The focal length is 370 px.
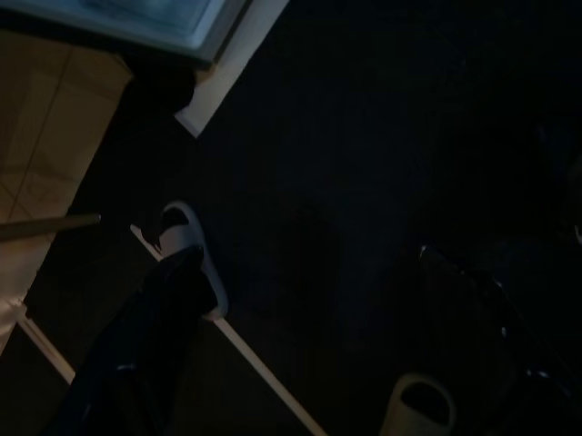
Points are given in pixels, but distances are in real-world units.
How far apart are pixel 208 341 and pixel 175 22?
60.4 cm

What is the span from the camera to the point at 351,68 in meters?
0.581

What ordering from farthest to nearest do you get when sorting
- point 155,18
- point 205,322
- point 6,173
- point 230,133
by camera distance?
point 6,173 → point 205,322 → point 230,133 → point 155,18

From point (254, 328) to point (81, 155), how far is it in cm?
55.4

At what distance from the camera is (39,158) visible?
2.945 feet

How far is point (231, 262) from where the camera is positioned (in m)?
0.722

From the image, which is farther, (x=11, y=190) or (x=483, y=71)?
(x=11, y=190)

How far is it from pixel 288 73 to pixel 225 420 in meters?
0.731

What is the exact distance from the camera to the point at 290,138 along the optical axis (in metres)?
0.630

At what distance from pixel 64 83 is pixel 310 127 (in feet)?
1.950

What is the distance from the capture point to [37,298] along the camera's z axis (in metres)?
1.001

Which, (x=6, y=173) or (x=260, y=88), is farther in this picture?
(x=6, y=173)

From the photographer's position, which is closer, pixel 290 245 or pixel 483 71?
pixel 483 71

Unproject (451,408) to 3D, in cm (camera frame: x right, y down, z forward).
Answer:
(25.7, 31.7, 60.8)

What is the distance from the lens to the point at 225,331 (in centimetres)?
76.1

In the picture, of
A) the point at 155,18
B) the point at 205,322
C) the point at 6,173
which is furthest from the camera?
the point at 6,173

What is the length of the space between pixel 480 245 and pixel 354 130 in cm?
26.3

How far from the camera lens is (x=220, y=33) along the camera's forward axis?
0.594m

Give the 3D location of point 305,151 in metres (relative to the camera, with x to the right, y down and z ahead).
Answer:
(0.016, -0.111, 0.627)

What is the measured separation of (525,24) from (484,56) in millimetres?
57

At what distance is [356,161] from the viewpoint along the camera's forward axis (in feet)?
1.969

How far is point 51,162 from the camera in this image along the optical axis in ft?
2.899

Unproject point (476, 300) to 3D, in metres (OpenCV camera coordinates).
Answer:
(0.038, 0.018, 0.079)
